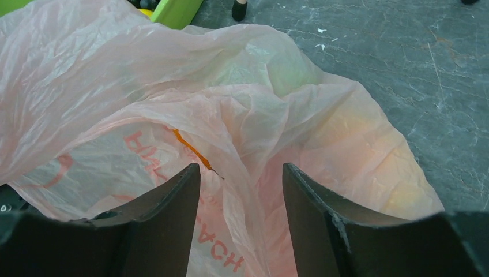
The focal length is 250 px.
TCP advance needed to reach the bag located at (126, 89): 2.2 inches
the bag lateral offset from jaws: left: 3.2 inches
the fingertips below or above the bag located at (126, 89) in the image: below
